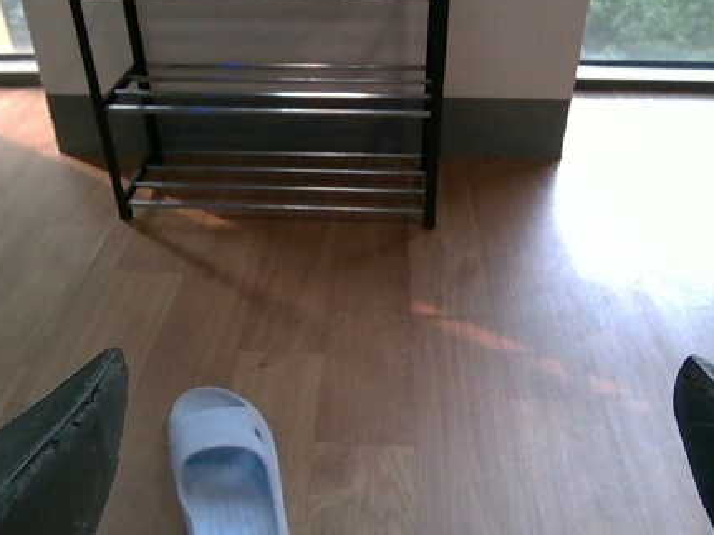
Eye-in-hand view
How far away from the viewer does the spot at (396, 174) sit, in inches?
45.7 in, roughly.
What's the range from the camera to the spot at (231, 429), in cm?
I'd say 69.6 cm.
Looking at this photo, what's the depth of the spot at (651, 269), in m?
0.953 m, roughly.
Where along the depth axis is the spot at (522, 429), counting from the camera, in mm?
I'd say 737 mm.
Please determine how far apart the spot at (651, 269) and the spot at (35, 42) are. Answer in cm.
Best guess: 111.5 cm.
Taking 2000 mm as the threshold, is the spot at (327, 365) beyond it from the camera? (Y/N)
N
